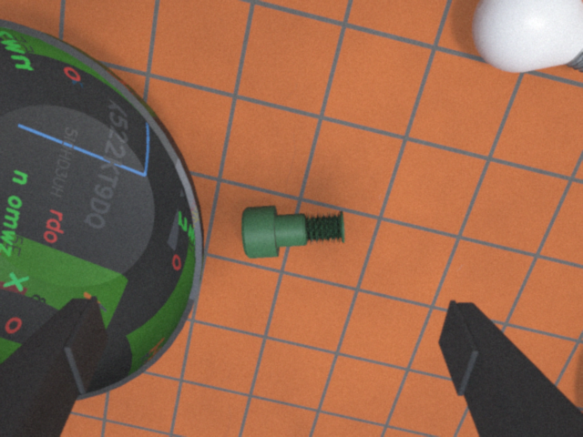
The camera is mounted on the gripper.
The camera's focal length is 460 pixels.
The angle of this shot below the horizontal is 71 deg.
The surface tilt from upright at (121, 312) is 46 deg.
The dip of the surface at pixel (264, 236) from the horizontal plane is 11 deg.
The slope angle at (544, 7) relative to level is 10 deg.
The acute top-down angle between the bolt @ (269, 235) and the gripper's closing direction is 6 deg.
